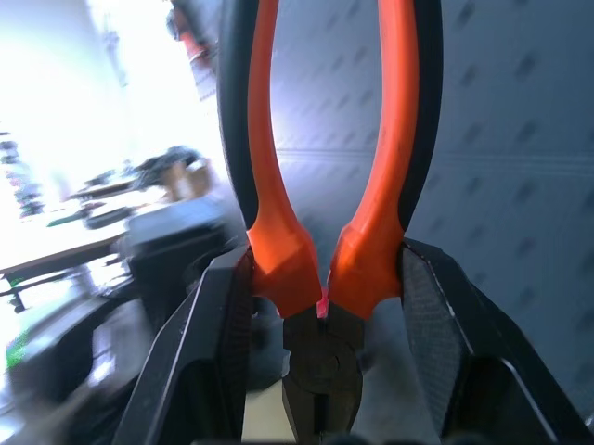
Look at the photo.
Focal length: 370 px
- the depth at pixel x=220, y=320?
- About 68mm.
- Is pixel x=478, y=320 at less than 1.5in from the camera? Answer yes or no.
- No.
